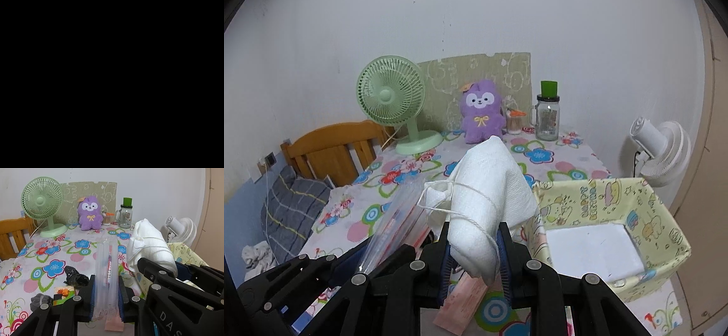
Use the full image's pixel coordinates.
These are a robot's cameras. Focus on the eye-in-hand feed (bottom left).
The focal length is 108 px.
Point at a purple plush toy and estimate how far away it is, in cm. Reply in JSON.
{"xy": [89, 214], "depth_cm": 57.0}
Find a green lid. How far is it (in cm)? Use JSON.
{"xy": [127, 202], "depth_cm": 55.9}
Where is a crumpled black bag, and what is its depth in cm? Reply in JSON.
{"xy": [76, 277], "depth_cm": 23.2}
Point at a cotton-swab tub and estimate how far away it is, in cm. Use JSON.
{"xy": [106, 220], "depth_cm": 65.3}
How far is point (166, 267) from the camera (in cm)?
9.9
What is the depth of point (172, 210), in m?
0.785
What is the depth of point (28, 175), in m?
0.429
